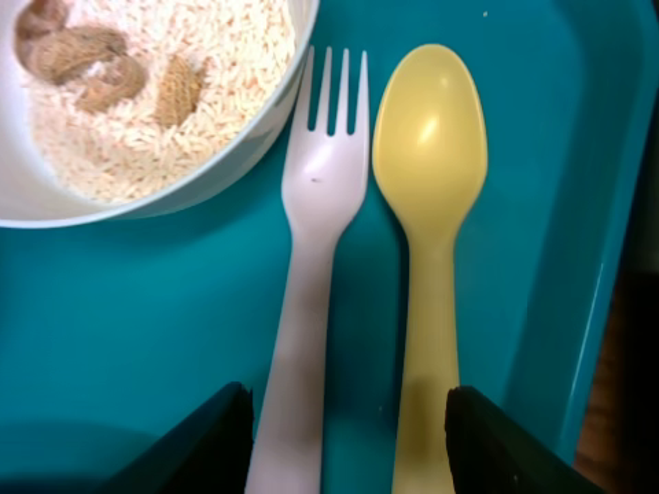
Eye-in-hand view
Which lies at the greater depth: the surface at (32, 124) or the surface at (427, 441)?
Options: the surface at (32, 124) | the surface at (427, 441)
the surface at (32, 124)
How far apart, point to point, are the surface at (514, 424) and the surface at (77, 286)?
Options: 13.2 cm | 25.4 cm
13.2 cm
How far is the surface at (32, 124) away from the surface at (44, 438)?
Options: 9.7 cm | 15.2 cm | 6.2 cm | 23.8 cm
9.7 cm
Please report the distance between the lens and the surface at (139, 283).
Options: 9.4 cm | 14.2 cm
14.2 cm
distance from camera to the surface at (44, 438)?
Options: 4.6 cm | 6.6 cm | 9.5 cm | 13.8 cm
13.8 cm
